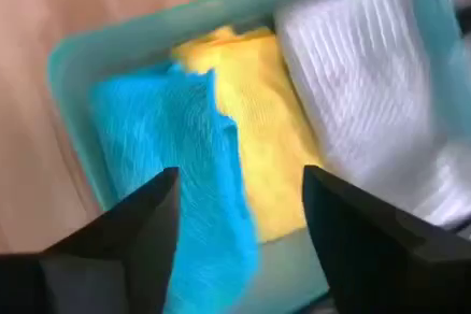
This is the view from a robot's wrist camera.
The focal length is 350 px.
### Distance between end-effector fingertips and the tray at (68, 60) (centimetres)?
Estimated at 17.4cm.

